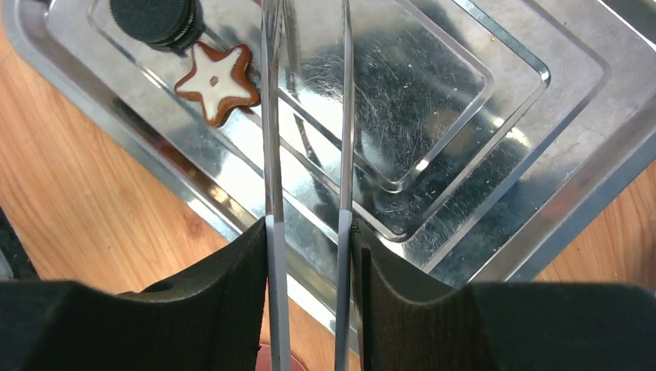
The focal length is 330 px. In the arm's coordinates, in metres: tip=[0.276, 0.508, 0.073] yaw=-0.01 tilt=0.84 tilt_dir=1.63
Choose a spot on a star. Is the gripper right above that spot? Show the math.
Star: pixel (215, 85)
Spot straight below the gripper: (322, 213)
Gap right in the image ≈ -0.061 m
Gap up in the image ≈ 0.074 m
Image right, in the arm's axes = (cos(yaw), sin(yaw)) = (cos(-0.01), sin(-0.01)) = (1.000, -0.010)
Image up, in the arm's axes = (-sin(yaw), cos(yaw)) = (0.010, 1.000)
Move = gap right × image right + gap up × image up = -0.061 × (1.000, -0.010) + 0.074 × (0.010, 1.000) = (-0.060, 0.075) m
New position = tip + move = (0.276, 0.508) + (-0.060, 0.075) = (0.216, 0.583) m
Length of the move = √((-0.060)² + 0.075²) = 0.096 m
Lined up (within 0.02 m)? 0.096 ≥ 0.02, so no
